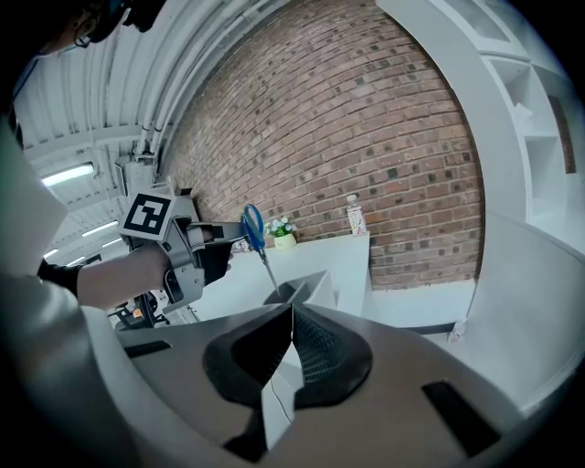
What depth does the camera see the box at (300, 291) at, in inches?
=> 9.6in
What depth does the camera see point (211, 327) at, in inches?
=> 2.4in
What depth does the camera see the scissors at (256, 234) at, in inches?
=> 8.4in
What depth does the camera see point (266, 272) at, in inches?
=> 22.1in
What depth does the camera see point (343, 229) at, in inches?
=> 27.1in
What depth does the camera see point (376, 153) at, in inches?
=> 19.6in
